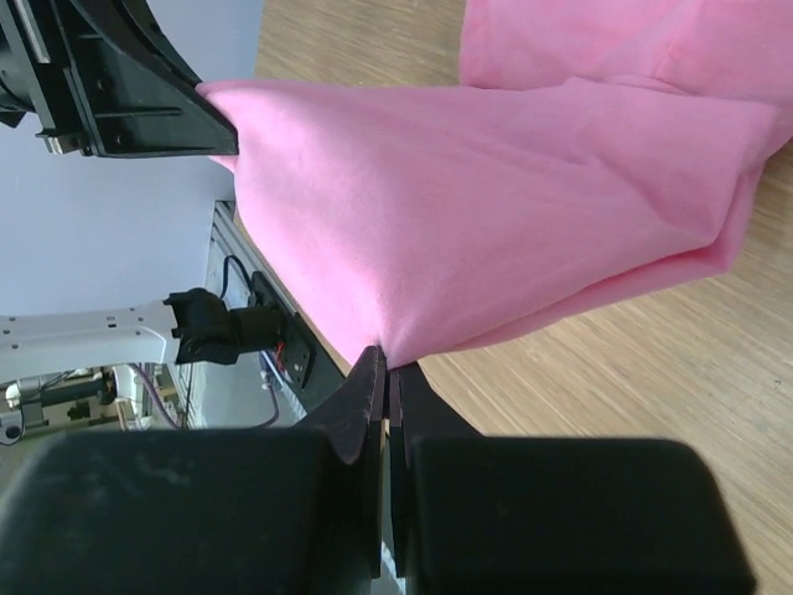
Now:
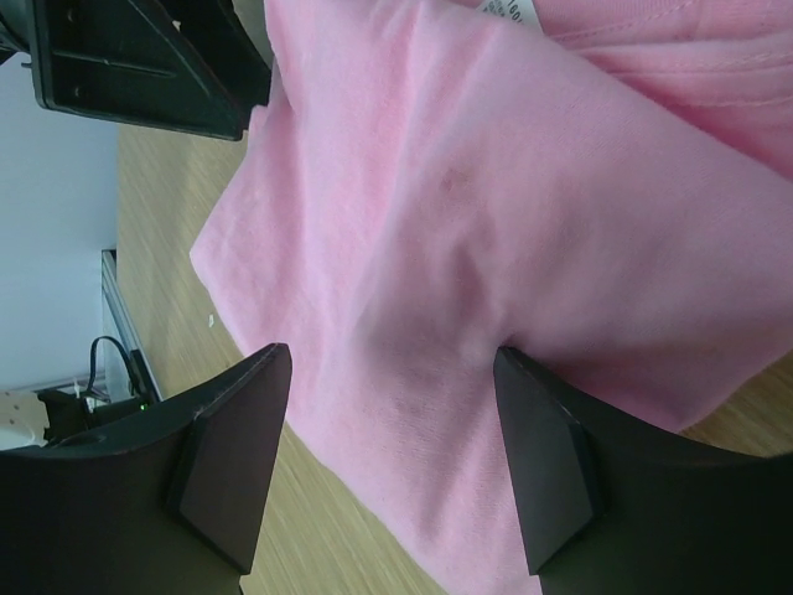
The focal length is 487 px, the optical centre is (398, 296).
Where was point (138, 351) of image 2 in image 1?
[260, 272]
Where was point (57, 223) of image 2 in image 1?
[184, 170]
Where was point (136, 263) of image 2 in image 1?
hidden
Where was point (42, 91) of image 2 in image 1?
moved
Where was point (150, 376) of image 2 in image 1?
[276, 290]
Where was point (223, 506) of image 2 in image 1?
on the gripper
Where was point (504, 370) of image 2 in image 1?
on the gripper
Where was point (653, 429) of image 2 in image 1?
on the gripper
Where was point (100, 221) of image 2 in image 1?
[219, 171]
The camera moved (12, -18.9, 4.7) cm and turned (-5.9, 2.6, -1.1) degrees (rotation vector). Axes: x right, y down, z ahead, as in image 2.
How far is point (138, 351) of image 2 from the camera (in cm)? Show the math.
In image 1: (260, 272)
Lens distortion: small
Without the rotation = (260, 272) rotated by (5.9, -2.6, 1.1) degrees = (235, 218)
Shift in y = 218 − 351 = -133 px
Pixels from centre = 218 − 296 = -78 px
Depth = (focal length × move down − pixels from centre × move ahead) / shift = (487 × (-18.9) − (-78) × 4.7) / (-133) = (-9204.3 − (-366.6)) / (-133) = -8837.7 / (-133) = 66.4 cm
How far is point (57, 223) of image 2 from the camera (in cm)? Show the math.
In image 1: (184, 170)
Lens distortion: small
Without the rotation = (184, 170) rotated by (5.9, -2.6, 1.1) degrees = (152, 107)
Shift in y = 107 − 223 = -116 px
Pixels from centre = 107 − 296 = -189 px
Depth = (focal length × move down − pixels from centre × move ahead) / shift = (487 × (-18.9) − (-189) × 4.7) / (-116) = (-9204.3 − (-888.3)) / (-116) = -8316 / (-116) = 71.7 cm
